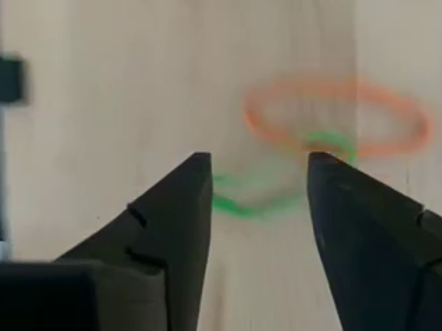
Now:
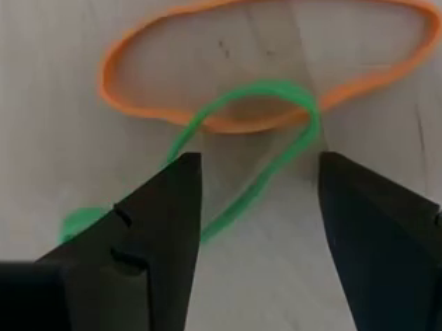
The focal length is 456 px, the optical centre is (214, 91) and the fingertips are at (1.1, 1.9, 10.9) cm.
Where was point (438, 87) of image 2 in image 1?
[422, 159]
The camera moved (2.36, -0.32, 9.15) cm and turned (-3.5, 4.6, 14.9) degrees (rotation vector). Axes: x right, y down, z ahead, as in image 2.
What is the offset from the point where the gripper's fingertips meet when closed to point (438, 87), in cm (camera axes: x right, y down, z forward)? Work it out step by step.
Match in image 1: (422, 159)
Lens distortion: small
With the camera's turn undone = (422, 159) rotated by (3.5, -4.6, -14.9) degrees = (385, 80)
Parallax in x = 385 - 438 = -53 px
Pixels from centre = 385 - 214 = 171 px
Depth = (focal length × move right - pixels from centre × move ahead) / parallax = (456 × 2.36 - 171 × 9.15) / (-53) = (1076.16 - 1564.65) / (-53) = -488.49 / (-53) = 9.2 cm
Right of the camera = (x - centre x) × depth / focal length = (438 - 214) × 9.2 / 456 = 4.5 cm
Down from the camera = (y - centre y) × depth / focal length = (87 - 91) × 9.2 / 456 = -0.1 cm
From the fingertips = (right, down, depth) - fingertips = (4.5, -0.1, 9.2) - (1.1, 1.9, 10.9) = (3.4, -2.0, -1.7) cm
Would the fingertips close on that exact spot? no
